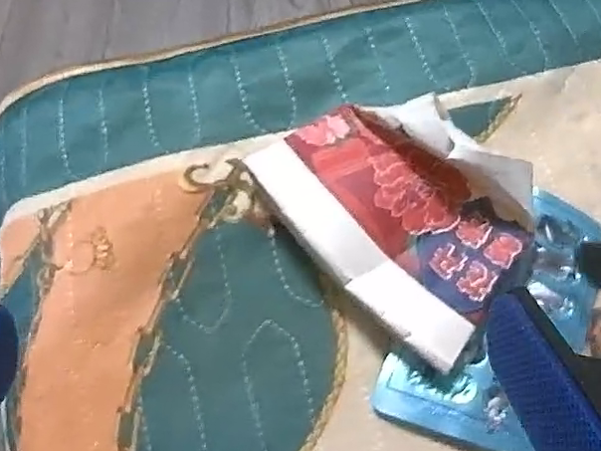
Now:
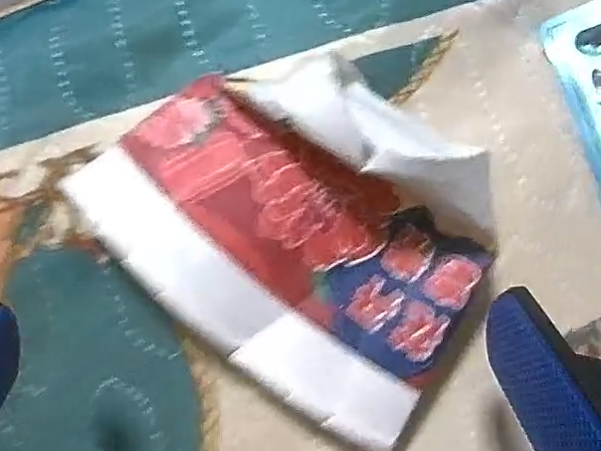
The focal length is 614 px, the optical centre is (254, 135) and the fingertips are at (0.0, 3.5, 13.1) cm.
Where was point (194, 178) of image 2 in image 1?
[335, 166]
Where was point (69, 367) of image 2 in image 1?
[236, 312]
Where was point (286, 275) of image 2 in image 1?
[391, 236]
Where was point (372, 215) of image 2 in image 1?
[451, 201]
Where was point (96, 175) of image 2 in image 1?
[266, 157]
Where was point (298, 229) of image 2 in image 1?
[400, 204]
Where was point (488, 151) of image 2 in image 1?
[533, 164]
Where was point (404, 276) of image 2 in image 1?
[470, 244]
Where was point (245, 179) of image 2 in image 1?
[369, 168]
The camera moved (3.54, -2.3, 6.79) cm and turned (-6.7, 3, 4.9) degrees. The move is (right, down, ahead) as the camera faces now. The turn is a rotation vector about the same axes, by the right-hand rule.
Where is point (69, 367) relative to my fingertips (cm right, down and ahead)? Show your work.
Match in image 1: (236, 312)
Lens distortion: too large to triangulate
Depth by eye ≈ 14.8 cm
Right of the camera ≈ -4.9 cm
Down from the camera ≈ 6.1 cm
Offset = (right, down, depth) - fingertips = (-4.9, 6.1, 14.8) - (0.0, 3.5, 13.1) = (-4.9, 2.6, 1.7) cm
Between the fingers? no
